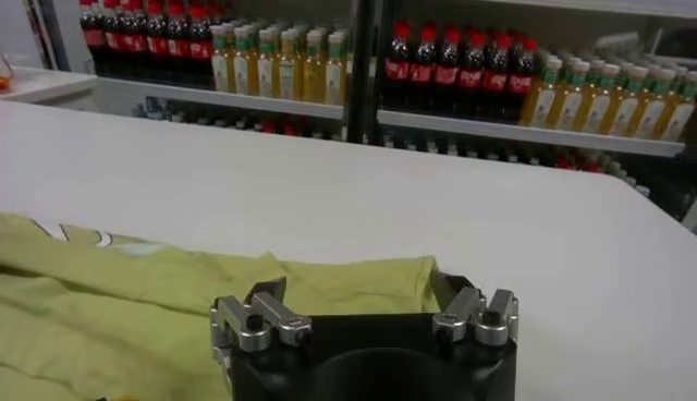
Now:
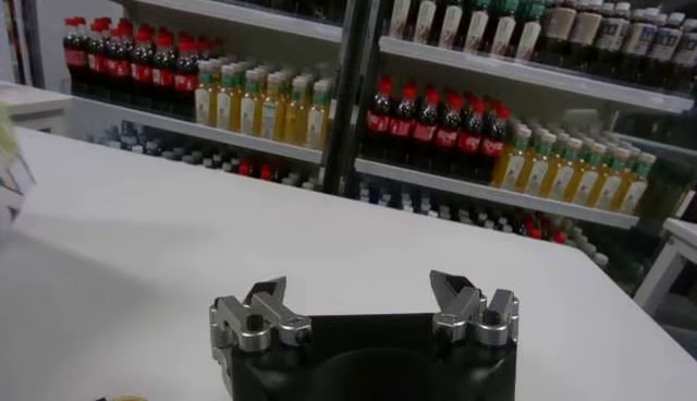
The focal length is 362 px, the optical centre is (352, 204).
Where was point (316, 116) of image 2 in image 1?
[333, 70]
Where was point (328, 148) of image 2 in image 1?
[348, 104]
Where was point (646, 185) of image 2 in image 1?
[693, 107]
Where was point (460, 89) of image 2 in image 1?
[481, 26]
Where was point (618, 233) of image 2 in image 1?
[660, 164]
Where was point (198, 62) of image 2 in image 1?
[211, 28]
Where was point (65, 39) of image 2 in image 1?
[82, 20]
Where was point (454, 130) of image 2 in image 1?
[478, 69]
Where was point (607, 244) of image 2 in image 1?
[648, 176]
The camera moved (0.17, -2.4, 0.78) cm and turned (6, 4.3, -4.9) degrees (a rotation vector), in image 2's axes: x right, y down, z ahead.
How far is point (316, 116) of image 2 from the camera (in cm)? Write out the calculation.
Same point in image 1: (333, 70)
Lens distortion: small
Without the rotation = (333, 70) rotated by (-6, -4.3, 4.9) degrees = (316, 109)
Parallax in y = 109 − 116 = -7 px, too small to triangulate
Depth ≈ 109.7 cm
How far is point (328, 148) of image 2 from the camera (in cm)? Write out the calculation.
Same point in image 1: (348, 104)
Lens distortion: small
Without the rotation = (348, 104) rotated by (-6, -4.3, 4.9) degrees = (328, 142)
Parallax in y = 142 − 148 = -6 px, too small to triangulate
Depth ≈ 102.5 cm
